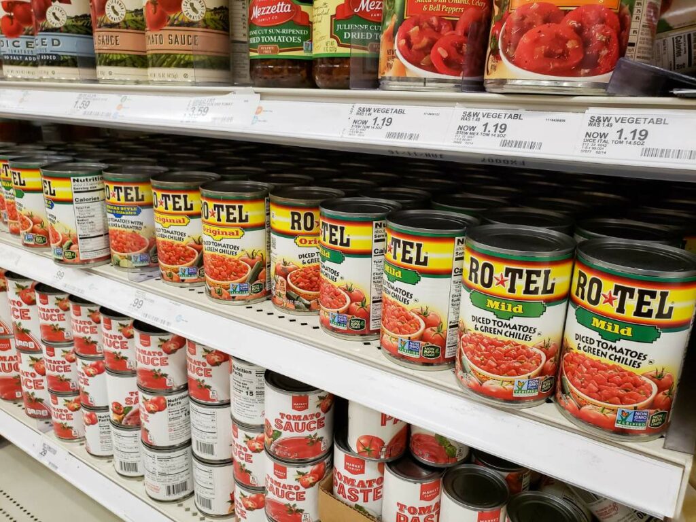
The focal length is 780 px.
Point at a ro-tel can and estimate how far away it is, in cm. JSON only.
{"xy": [513, 312], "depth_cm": 47.8}
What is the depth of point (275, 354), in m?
0.613
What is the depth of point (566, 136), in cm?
44.3
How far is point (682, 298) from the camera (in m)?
0.441
